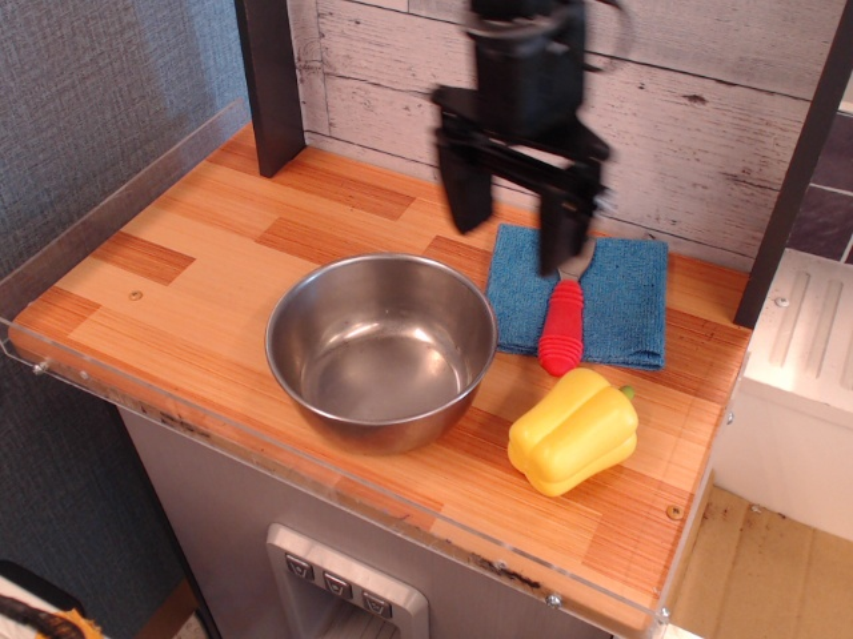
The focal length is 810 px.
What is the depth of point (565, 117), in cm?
35.9
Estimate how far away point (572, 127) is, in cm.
35.2
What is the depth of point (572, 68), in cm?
35.2
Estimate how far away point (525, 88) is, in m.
0.34
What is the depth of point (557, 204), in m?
0.35
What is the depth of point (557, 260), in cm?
36.8
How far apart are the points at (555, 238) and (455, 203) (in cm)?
6.6
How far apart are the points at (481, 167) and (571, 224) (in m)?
0.06
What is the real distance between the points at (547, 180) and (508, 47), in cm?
6.3
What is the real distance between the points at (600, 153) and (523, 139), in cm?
3.5
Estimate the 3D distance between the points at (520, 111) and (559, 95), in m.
0.02
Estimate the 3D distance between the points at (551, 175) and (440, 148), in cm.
6.1
